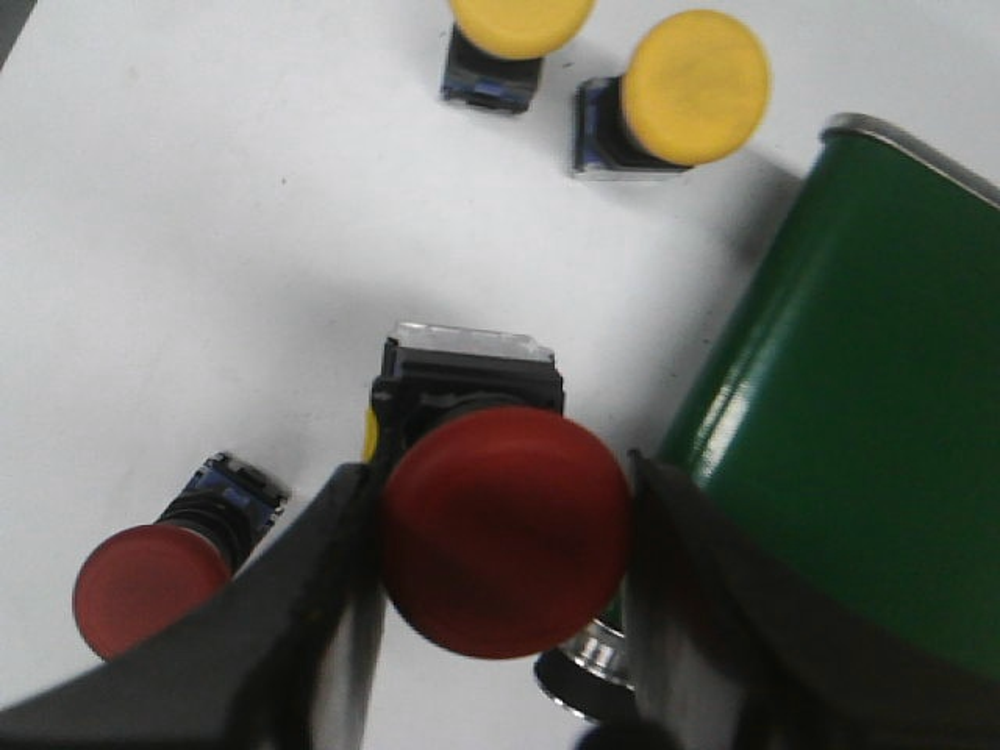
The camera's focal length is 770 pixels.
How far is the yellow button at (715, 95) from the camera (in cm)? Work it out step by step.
True size ≈ 3.6 cm
Endpoints: (631, 59), (761, 116)
Apparent size = √((761 - 631)² + (116 - 59)²) = 142 px
Depth = focal length · true size / apparent size = 770 · 3.6 / 142 = 19.5 cm
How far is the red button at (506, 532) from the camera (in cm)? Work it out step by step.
True size ≈ 3.5 cm
Endpoints: (506, 408), (506, 657)
Apparent size = 657 - 408 = 249 px
Depth = focal length · true size / apparent size = 770 · 3.5 / 249 = 10.8 cm
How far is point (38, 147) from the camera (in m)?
0.249
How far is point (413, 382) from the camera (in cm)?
14.8
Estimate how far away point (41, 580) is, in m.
0.262
